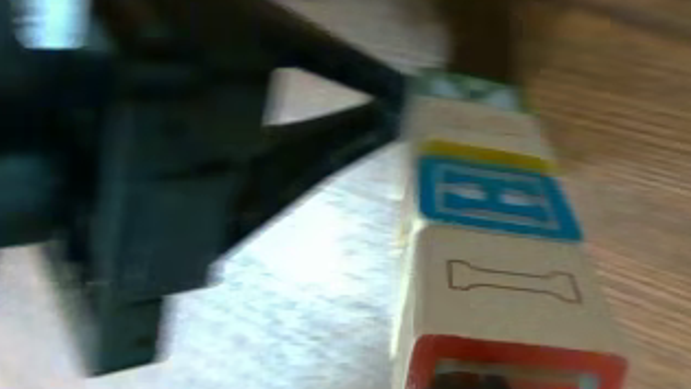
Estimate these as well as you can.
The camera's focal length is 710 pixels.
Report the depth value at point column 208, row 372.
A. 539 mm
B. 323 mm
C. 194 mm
B. 323 mm

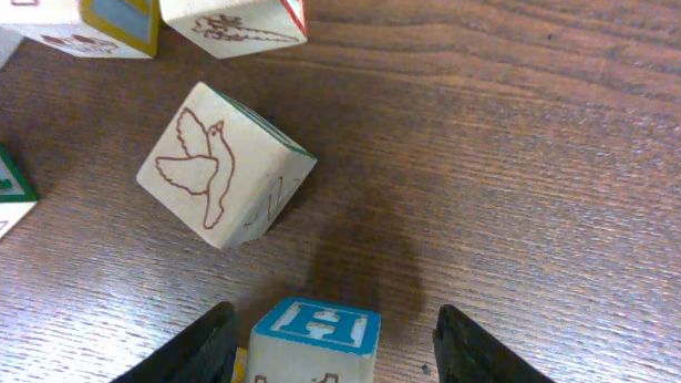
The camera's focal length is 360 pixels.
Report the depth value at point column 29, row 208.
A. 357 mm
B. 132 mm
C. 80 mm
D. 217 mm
B. 132 mm

